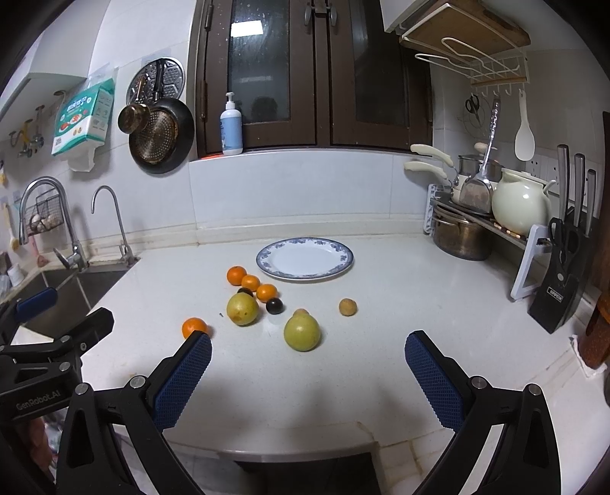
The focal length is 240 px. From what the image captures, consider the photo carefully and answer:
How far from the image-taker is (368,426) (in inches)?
7.57

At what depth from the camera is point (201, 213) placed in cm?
62.1

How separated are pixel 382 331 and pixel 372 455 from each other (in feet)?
0.613

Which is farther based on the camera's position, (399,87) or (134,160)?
(399,87)

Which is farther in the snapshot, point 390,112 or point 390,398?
point 390,112

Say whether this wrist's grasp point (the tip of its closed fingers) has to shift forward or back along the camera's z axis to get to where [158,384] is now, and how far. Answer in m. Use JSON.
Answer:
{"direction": "back", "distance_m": 0.066}

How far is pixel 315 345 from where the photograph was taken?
0.294 metres

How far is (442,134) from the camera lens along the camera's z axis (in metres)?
0.573

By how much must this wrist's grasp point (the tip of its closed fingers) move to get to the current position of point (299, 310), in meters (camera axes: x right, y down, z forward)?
(-0.015, 0.034, 0.209)

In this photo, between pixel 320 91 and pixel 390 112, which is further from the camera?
pixel 390 112

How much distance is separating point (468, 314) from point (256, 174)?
23.34 inches

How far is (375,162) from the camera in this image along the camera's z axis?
0.602m

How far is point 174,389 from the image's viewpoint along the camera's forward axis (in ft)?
0.225

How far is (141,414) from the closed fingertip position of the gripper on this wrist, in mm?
99

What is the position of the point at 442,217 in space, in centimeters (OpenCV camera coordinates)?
(35.9, -11.8, 55.4)

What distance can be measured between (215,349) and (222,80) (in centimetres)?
70.1

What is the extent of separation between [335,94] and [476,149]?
429 millimetres

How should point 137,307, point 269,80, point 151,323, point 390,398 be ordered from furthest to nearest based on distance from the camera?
point 269,80
point 137,307
point 151,323
point 390,398

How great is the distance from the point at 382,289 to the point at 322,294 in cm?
11.4

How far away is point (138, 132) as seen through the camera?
442mm

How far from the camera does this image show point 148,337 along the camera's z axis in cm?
29.8

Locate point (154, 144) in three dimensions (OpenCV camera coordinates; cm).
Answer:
(-41.5, -31.5, 47.2)

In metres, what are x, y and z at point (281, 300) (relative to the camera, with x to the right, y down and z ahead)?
(-0.044, 0.062, 0.370)

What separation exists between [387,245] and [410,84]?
543mm

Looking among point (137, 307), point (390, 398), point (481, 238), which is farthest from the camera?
point (481, 238)

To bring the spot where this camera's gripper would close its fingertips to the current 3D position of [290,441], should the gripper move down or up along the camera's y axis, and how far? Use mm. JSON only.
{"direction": "down", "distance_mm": 140}

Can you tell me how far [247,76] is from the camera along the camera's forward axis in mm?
515
